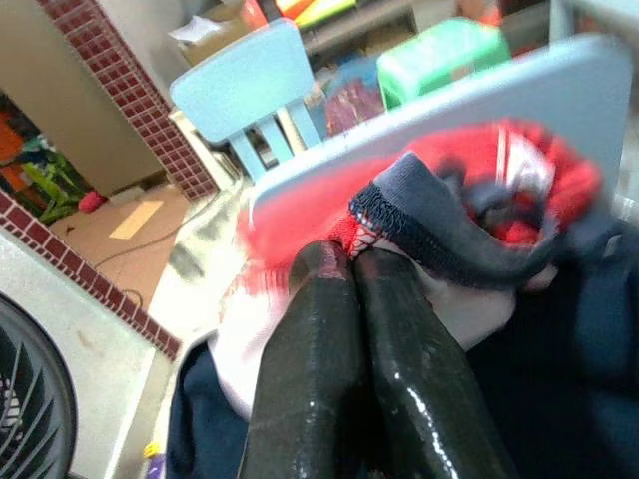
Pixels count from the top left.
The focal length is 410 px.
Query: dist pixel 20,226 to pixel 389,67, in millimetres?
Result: 956 mm.
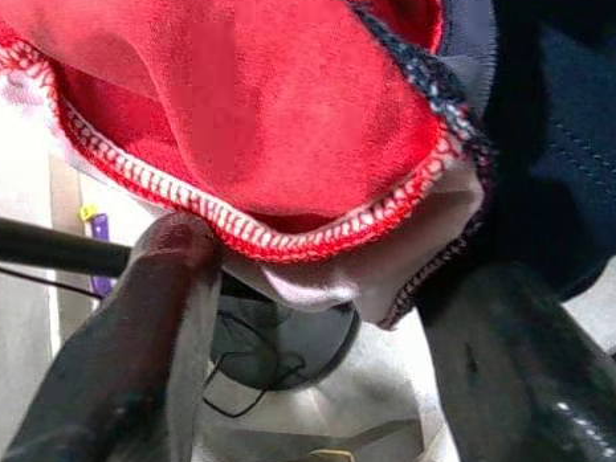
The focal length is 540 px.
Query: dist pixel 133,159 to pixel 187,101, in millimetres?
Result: 27 mm.
